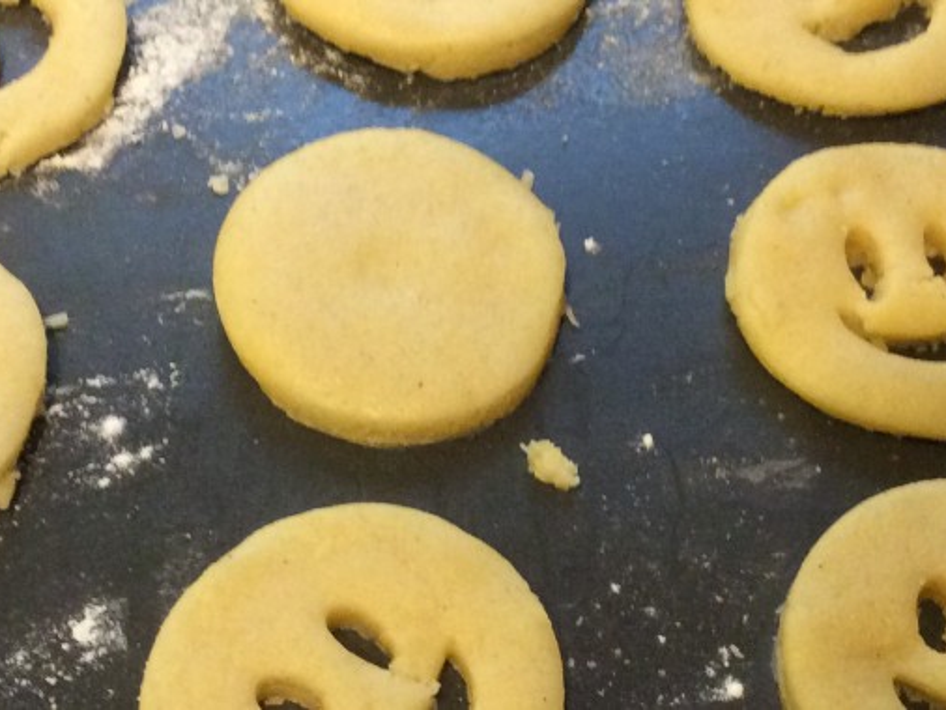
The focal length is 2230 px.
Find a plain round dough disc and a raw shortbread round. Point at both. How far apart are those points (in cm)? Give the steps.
Plain round dough disc: at (391, 286), depth ≈ 37.2 cm
Raw shortbread round: at (909, 290), depth ≈ 37.2 cm
Gap in the image plane ≈ 8.6 cm
Depth gap = 37.2 - 37.2 = 0.0 cm
Straight-line distance = sqrt(gap in the image plane^2 + depth gap^2) = sqrt(8.6^2 + 0.0^2) = 8.6 cm
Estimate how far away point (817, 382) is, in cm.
36.5
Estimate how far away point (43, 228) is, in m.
0.39
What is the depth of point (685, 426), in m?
0.37
